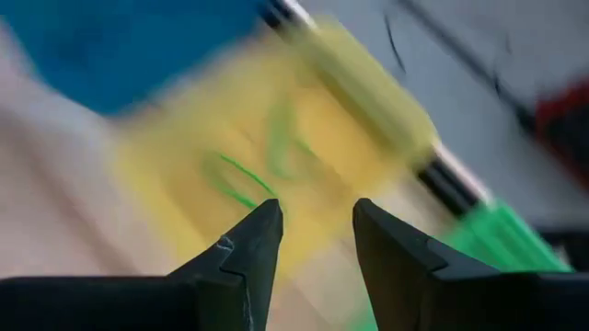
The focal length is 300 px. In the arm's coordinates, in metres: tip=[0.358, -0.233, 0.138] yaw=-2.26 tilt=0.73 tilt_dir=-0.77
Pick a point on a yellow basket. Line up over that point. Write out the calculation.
Yellow basket: pixel (229, 139)
Spot straight below the gripper: (293, 248)
Offset right in the image ≈ -0.056 m
Offset up in the image ≈ 0.090 m
Image right, in the arm's axes = (cos(yaw), sin(yaw)) = (cos(-2.26), sin(-2.26)) = (-0.636, -0.772)
Image up, in the arm's axes = (-sin(yaw), cos(yaw)) = (0.772, -0.636)
Move = offset right × image right + offset up × image up = -0.056 × (-0.636, -0.772) + 0.090 × (0.772, -0.636) = (0.105, -0.014) m
Target = tip + move = (0.358, -0.233) + (0.105, -0.014) = (0.463, -0.247) m
Length of the move = √(0.105² + (-0.014)²) = 0.106 m
Already lined up (within 0.02 m)? 0.106 ≥ 0.02, so no
